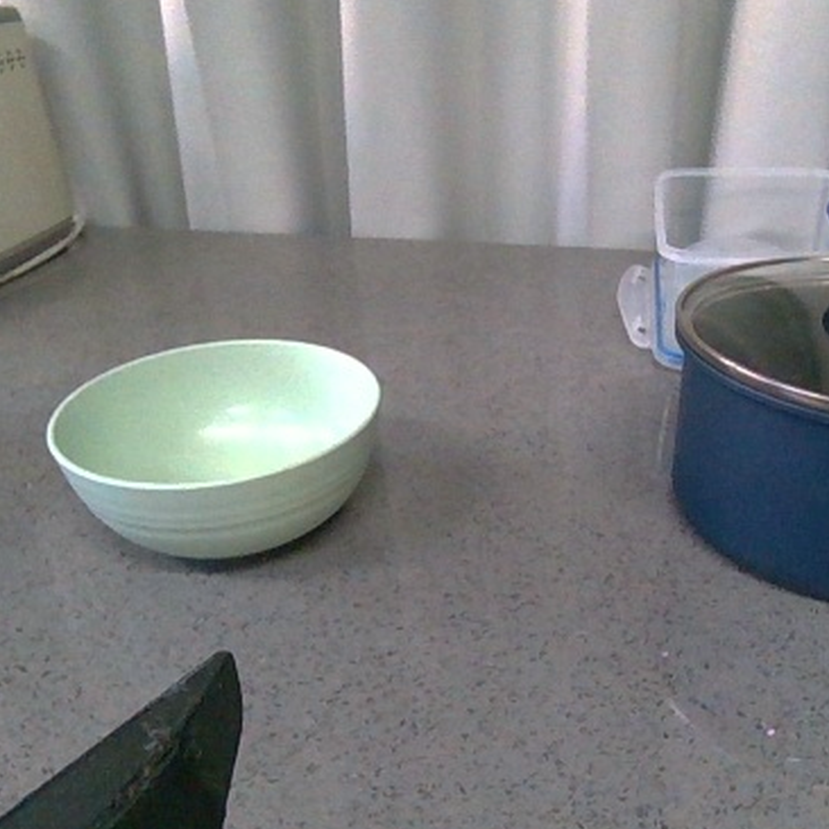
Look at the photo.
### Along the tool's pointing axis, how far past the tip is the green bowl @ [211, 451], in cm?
30.8 centimetres

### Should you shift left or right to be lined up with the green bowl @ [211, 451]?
Left

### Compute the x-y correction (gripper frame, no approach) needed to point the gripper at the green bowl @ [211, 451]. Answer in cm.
Left 16.0 centimetres, down 14.0 centimetres

